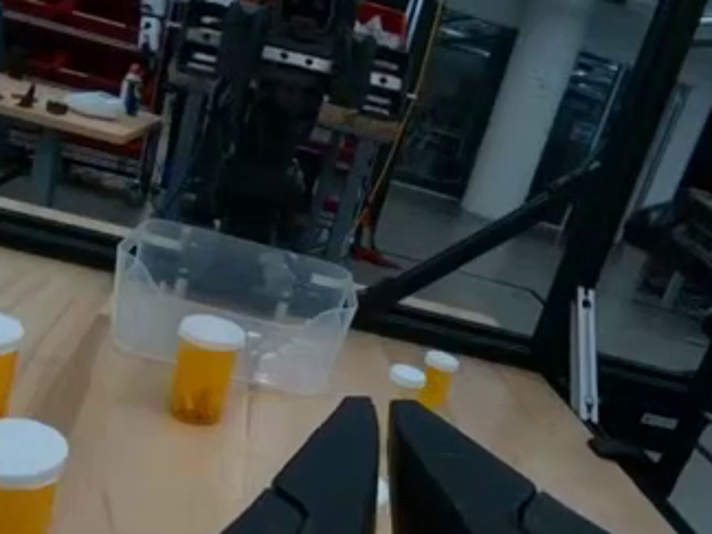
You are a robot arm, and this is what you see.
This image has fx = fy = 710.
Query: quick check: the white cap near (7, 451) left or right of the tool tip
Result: left
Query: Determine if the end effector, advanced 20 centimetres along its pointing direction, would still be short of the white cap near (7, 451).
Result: nope
